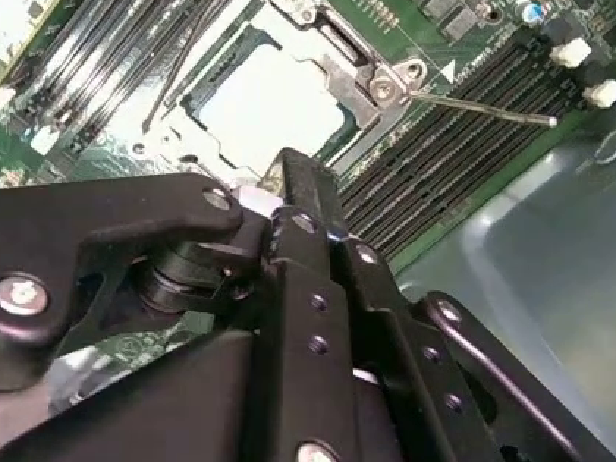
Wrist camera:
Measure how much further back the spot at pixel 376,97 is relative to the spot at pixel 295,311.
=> About 131 millimeters
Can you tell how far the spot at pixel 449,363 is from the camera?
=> About 98 millimeters
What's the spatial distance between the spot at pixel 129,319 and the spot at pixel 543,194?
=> About 185 millimeters
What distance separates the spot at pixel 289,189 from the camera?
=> About 143 millimeters
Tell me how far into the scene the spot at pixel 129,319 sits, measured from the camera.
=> About 103 millimeters
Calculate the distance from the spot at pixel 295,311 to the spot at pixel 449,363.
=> About 29 millimeters
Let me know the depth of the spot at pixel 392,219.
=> About 249 millimeters
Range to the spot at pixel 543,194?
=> About 237 millimeters
